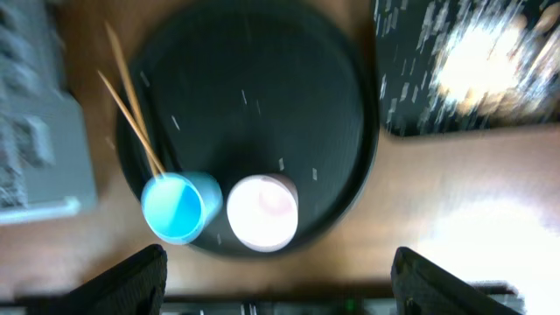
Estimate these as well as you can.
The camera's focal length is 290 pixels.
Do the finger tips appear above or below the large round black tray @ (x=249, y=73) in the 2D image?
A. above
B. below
B

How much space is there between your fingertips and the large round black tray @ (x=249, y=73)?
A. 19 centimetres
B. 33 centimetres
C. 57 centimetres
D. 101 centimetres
B

